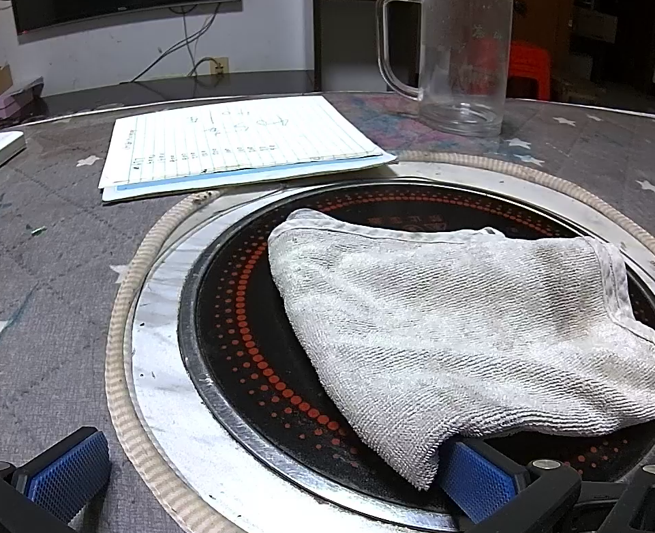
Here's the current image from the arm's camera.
Prompt: Need the camera-distance difference: point <89, 276> minus the grey cloth @ <466, 323>.
Response: 29 mm

Prompt: Tell me which of point <576, 362> and point <320, 34> is more distant from the lens.
Options: point <320, 34> | point <576, 362>
Response: point <320, 34>

Prompt: Tell me how far into the scene point <428, 433> sits, measured from the camera.
Options: 86 mm | 132 mm
Response: 132 mm

Prompt: Am I right that point <97, 160> is closer to the camera than point <251, 26>, or not?
Options: No | Yes
Response: Yes

Prompt: i need the depth for point <15, 76>
Options: 4148 mm | 1914 mm | 883 mm
Response: 1914 mm

